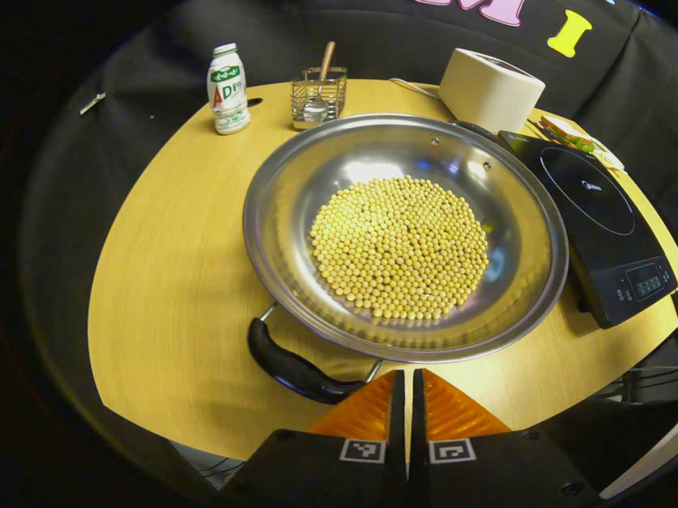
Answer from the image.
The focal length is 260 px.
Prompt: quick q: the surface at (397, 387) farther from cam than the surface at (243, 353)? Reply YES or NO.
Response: NO

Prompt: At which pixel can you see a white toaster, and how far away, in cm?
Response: (491, 88), 28.3 cm

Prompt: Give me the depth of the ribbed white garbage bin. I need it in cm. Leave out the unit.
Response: not in frame

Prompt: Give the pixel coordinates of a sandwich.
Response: (569, 132)

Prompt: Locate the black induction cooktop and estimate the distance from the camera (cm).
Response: (603, 226), 18.9 cm

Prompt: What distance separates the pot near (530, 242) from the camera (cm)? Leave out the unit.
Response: 19.0

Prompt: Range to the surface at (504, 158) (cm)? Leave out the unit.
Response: 21.7

